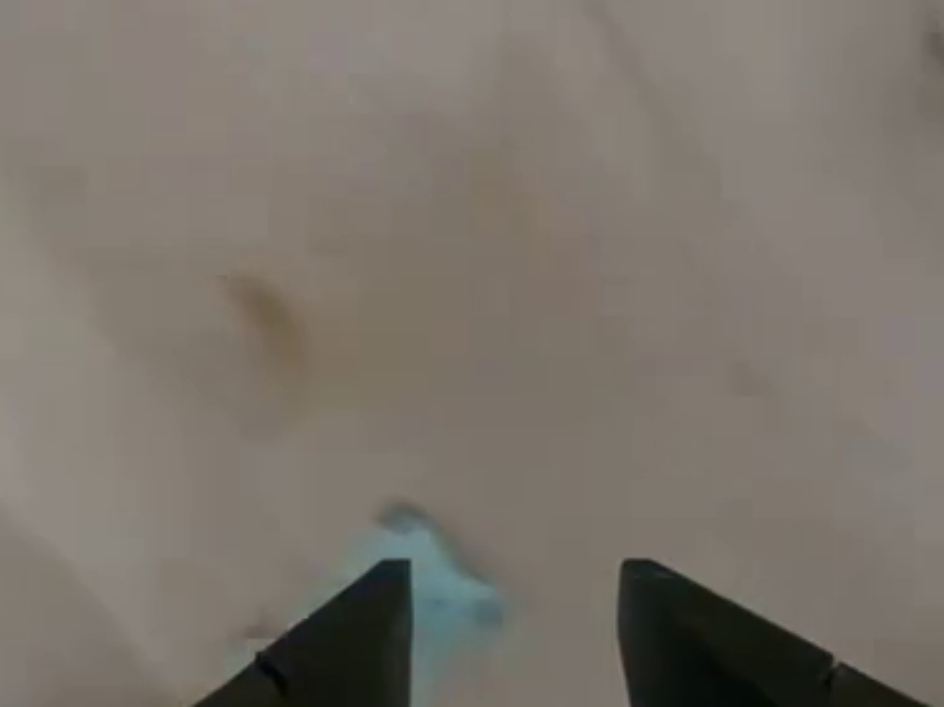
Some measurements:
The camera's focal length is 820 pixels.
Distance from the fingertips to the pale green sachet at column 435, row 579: 7 centimeters.
